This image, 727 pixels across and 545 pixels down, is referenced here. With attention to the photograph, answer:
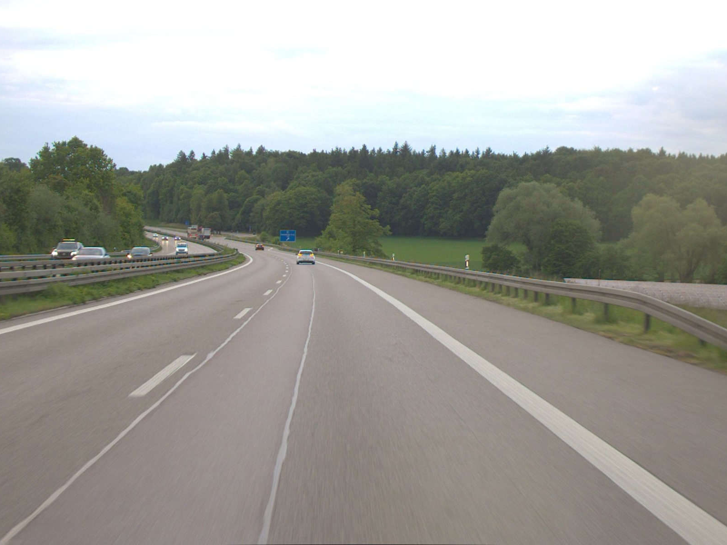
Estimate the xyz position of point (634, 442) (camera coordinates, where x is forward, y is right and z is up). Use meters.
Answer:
(12.22, 2.13, -1.33)

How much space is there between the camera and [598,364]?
2027 centimetres

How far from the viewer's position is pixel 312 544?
7.96 m

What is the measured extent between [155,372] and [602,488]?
9676mm

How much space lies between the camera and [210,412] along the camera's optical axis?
561 inches

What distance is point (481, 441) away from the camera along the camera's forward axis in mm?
12196

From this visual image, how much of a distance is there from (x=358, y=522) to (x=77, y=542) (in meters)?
1.58

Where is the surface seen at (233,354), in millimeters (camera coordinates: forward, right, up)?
(21706, -1813, -1132)

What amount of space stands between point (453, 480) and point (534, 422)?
11.5 feet

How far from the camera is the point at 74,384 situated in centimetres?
1686

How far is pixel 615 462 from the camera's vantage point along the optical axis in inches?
436

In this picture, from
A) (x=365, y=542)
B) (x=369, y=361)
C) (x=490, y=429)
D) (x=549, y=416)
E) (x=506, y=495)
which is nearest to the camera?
(x=365, y=542)

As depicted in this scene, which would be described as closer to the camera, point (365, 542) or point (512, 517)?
point (365, 542)

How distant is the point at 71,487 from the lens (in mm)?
9827

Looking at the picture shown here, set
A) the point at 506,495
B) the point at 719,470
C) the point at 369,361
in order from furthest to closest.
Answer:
the point at 369,361 → the point at 719,470 → the point at 506,495

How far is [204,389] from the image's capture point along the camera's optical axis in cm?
1654

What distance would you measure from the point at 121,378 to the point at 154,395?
2006 mm

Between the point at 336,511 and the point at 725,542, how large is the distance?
86.7 inches

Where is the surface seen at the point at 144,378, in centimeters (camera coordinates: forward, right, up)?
(1777, -250, -120)

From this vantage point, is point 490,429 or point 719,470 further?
point 490,429

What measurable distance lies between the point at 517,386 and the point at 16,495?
27.9 ft

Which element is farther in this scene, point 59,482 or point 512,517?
point 59,482

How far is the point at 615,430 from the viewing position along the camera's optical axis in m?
13.0
